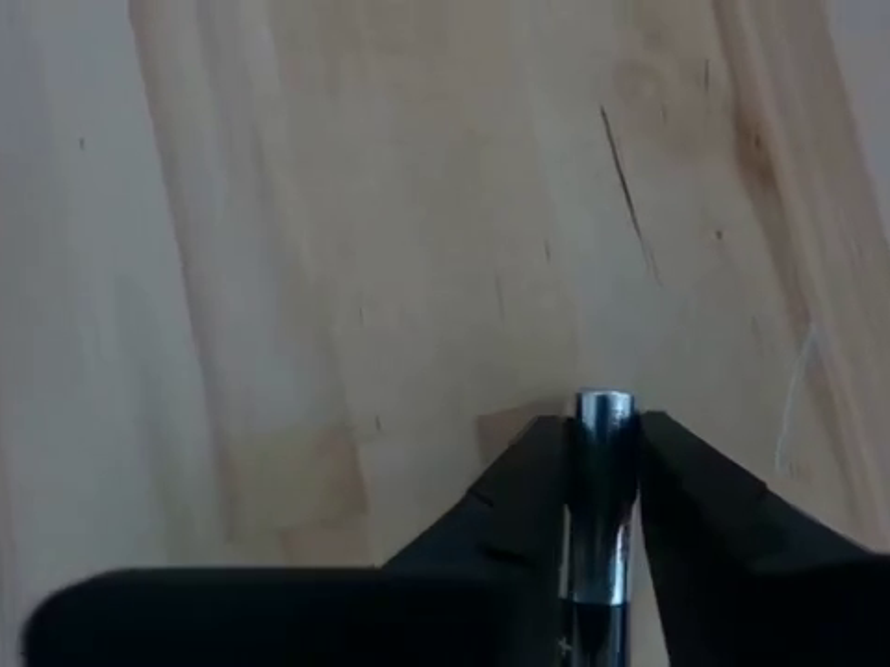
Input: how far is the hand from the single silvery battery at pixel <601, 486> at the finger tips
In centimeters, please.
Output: around 1.2 centimetres
